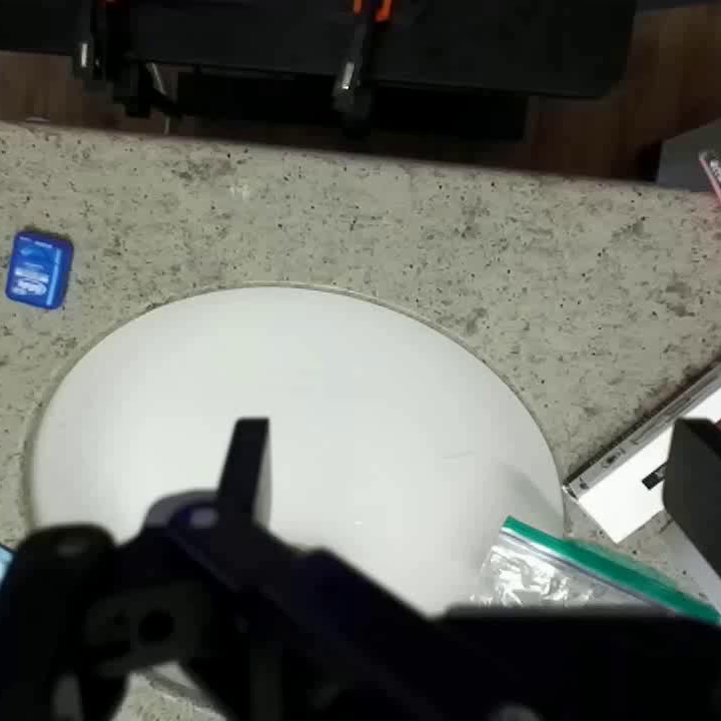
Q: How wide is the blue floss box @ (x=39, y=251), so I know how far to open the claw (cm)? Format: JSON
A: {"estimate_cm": 4.3}
